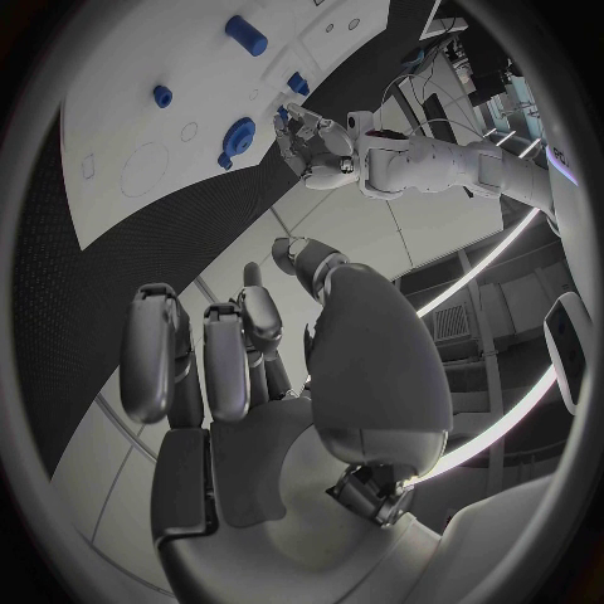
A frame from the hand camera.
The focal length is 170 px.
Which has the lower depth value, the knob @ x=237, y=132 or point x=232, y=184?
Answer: The knob @ x=237, y=132.
